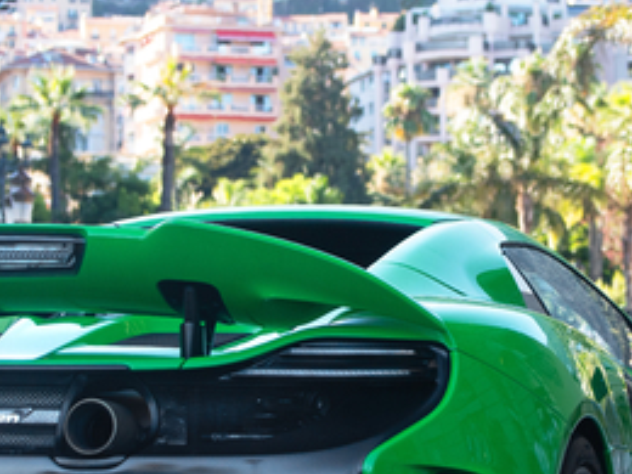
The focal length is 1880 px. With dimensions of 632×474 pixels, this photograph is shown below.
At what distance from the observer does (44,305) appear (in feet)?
12.0

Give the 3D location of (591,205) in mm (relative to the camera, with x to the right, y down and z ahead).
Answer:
(9553, -1092, 65012)

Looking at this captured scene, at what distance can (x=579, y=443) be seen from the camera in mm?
3873

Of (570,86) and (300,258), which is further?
(570,86)

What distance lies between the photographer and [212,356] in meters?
3.40

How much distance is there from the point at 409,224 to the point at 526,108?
2720 inches

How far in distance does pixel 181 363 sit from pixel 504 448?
62 cm

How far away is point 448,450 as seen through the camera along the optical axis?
3.38 m

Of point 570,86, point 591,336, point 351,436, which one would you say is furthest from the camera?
point 570,86

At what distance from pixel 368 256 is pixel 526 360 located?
0.82 m

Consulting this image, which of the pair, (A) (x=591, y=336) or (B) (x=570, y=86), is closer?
(A) (x=591, y=336)

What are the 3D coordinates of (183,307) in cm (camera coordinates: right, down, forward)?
(-25, 13, 348)

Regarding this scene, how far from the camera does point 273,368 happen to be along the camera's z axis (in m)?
3.38

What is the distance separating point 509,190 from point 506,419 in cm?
6292

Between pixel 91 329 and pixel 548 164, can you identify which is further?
pixel 548 164

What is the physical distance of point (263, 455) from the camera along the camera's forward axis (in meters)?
3.35

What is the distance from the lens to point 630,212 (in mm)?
75911

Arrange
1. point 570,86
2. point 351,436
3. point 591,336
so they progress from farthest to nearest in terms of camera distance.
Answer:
point 570,86 → point 591,336 → point 351,436

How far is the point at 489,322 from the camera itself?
12.2ft

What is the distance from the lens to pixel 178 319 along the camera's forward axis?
360cm

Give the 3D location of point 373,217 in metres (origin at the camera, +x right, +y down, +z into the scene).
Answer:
(0.14, -0.05, 4.59)

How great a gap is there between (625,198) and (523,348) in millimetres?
61286

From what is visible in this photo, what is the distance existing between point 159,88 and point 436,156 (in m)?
11.3
